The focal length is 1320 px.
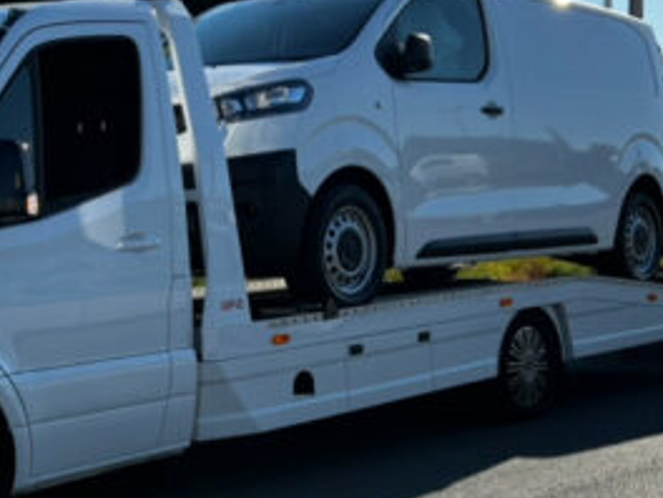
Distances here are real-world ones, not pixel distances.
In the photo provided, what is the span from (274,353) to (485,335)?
1.90 metres

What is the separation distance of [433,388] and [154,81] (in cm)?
258

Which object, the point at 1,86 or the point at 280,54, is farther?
the point at 280,54

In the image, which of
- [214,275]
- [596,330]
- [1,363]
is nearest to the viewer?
[1,363]

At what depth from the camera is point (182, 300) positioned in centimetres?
589

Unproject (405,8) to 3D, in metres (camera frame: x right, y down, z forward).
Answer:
(0.41, -1.34, 7.37)

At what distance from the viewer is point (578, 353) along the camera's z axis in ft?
28.2

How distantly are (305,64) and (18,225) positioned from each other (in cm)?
217

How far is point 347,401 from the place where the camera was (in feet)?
22.6

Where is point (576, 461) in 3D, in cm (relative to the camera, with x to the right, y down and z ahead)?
(131, 114, 714)

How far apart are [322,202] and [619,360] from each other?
5.35 metres

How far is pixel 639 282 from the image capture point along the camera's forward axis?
30.0 ft

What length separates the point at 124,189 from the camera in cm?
568

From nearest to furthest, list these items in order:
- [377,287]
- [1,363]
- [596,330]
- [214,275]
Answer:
1. [1,363]
2. [214,275]
3. [377,287]
4. [596,330]

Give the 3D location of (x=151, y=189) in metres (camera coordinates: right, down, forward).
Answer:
(-0.79, -0.26, 5.79)

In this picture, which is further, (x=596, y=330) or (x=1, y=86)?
(x=596, y=330)

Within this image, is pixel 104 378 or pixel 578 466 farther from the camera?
pixel 578 466

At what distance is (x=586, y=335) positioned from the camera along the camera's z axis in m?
8.71

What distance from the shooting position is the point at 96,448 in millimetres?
5565

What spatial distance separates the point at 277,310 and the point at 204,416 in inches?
31.1

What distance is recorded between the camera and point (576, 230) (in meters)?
8.68

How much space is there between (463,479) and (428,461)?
1.62 feet

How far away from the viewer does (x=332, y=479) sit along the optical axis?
270 inches
